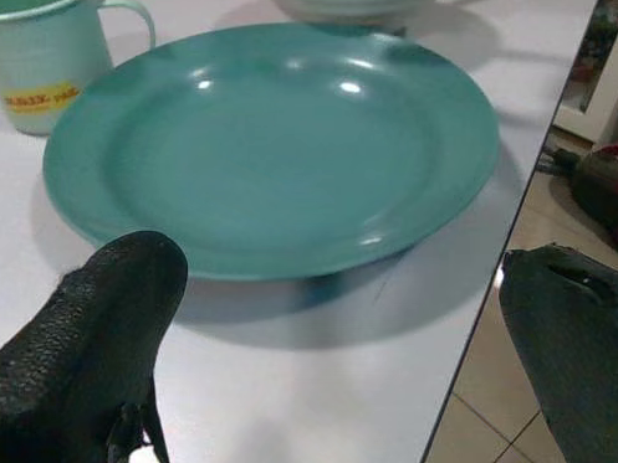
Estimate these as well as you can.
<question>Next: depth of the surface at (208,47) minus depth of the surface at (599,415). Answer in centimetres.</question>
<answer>about 24.9 centimeters</answer>
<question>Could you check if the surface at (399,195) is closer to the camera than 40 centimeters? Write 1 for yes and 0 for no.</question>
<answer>1</answer>
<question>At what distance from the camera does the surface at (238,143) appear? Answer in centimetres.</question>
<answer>about 28.3 centimeters</answer>
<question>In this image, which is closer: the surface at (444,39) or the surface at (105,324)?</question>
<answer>the surface at (105,324)</answer>
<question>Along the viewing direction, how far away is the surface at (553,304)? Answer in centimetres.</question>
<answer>about 8.3 centimeters</answer>
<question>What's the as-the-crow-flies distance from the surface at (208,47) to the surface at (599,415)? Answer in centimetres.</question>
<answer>about 30.8 centimeters</answer>
